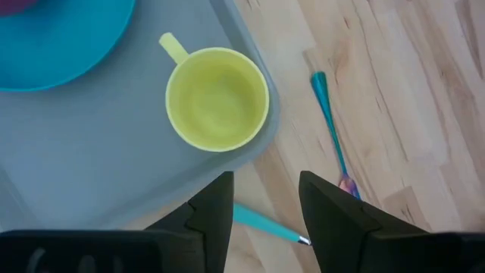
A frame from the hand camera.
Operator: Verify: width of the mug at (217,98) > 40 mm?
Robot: yes
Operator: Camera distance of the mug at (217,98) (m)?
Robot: The mug at (217,98) sits about 0.286 m away.
